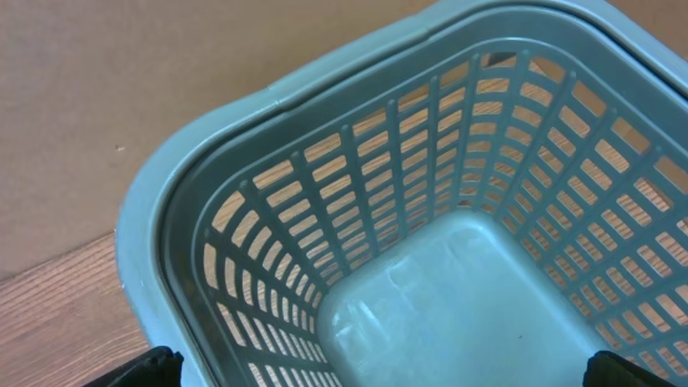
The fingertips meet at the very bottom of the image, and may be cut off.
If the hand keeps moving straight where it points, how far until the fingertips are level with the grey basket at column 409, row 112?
19.3cm
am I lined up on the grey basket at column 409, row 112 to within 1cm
No
